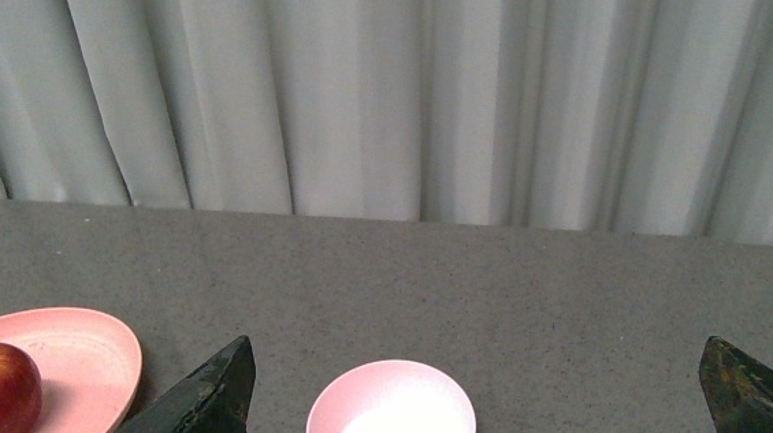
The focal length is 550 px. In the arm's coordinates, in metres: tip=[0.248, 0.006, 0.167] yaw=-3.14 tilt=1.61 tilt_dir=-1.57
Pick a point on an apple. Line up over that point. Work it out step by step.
Apple: pixel (12, 379)
Going straight down, the gripper lands: below the picture
Error right in the picture ≈ -0.311 m
Error up in the picture ≈ 0.215 m
Picture right, in the arm's axes = (cos(yaw), sin(yaw)) = (cos(-3.14), sin(-3.14)) = (-1.000, -0.002)
Picture up, in the arm's axes = (-sin(yaw), cos(yaw)) = (0.002, -1.000)
Move = error right * picture right + error up * picture up = -0.311 * (-1.000, -0.002) + 0.215 * (0.002, -1.000) = (0.311, -0.214) m
Target = tip + move = (0.248, 0.006) + (0.311, -0.214) = (0.559, -0.208) m
Distance to move = sqrt(0.311^2 + (-0.214)^2) = 0.378 m
Lined up to begin with (within 0.02 m)? 0.378 >= 0.02, so no
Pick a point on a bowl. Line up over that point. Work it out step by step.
Bowl: pixel (391, 425)
Going straight down, the gripper lands: below the picture
Error right in the picture ≈ -0.039 m
Error up in the picture ≈ 0.231 m
Picture right, in the arm's axes = (cos(yaw), sin(yaw)) = (cos(-3.14), sin(-3.14)) = (-1.000, -0.002)
Picture up, in the arm's axes = (-sin(yaw), cos(yaw)) = (0.002, -1.000)
Move = error right * picture right + error up * picture up = -0.039 * (-1.000, -0.002) + 0.231 * (0.002, -1.000) = (0.039, -0.231) m
Target = tip + move = (0.248, 0.006) + (0.039, -0.231) = (0.287, -0.225) m
Distance to move = sqrt(0.039^2 + (-0.231)^2) = 0.234 m
Lined up to begin with (within 0.02 m)? 0.234 >= 0.02, so no
